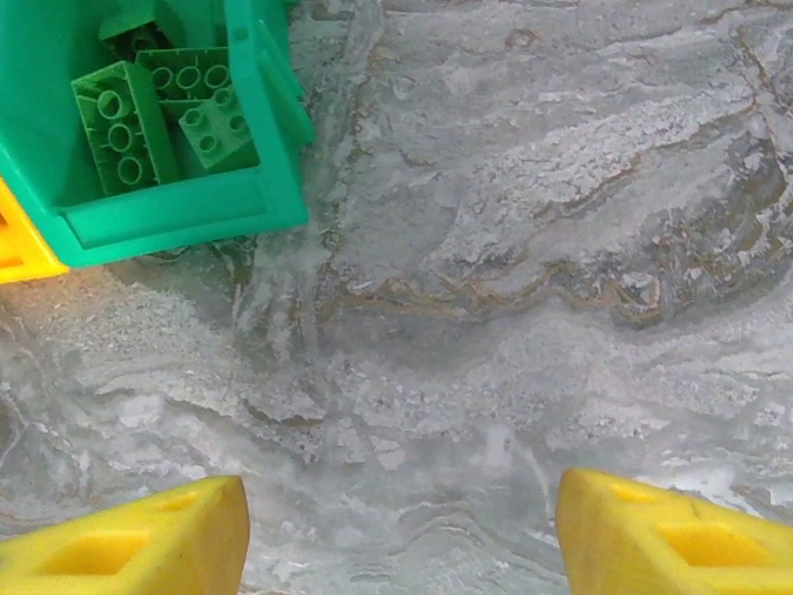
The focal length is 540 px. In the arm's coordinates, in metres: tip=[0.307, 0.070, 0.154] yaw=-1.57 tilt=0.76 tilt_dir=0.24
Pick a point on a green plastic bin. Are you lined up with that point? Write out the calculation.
Green plastic bin: pixel (47, 8)
Spot straight below the gripper: (476, 471)
Gap right in the picture ≈ -0.178 m
Gap up in the picture ≈ 0.207 m
Picture right, in the arm's axes = (cos(yaw), sin(yaw)) = (cos(-1.57), sin(-1.57)) = (0.001, -1.000)
Picture up, in the arm's axes = (-sin(yaw), cos(yaw)) = (1.000, 0.001)
Move = gap right * picture right + gap up * picture up = -0.178 * (0.001, -1.000) + 0.207 * (1.000, 0.001) = (0.207, 0.178) m
Goal = tip + move = (0.307, 0.070) + (0.207, 0.178) = (0.514, 0.248) m
Distance to move = sqrt(0.207^2 + 0.178^2) = 0.273 m
Lined up (within 0.02 m)? 0.273 >= 0.02, so no
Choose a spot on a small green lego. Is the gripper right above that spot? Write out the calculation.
Small green lego: pixel (117, 105)
Spot straight below the gripper: (476, 471)
Gap right in the picture ≈ -0.161 m
Gap up in the picture ≈ 0.173 m
Picture right, in the arm's axes = (cos(yaw), sin(yaw)) = (cos(-1.57), sin(-1.57)) = (0.001, -1.000)
Picture up, in the arm's axes = (-sin(yaw), cos(yaw)) = (1.000, 0.001)
Move = gap right * picture right + gap up * picture up = -0.161 * (0.001, -1.000) + 0.173 * (1.000, 0.001) = (0.173, 0.161) m
Goal = tip + move = (0.307, 0.070) + (0.173, 0.161) = (0.480, 0.231) m
Distance to move = sqrt(0.173^2 + 0.161^2) = 0.236 m
Lined up (within 0.02 m)? 0.236 >= 0.02, so no
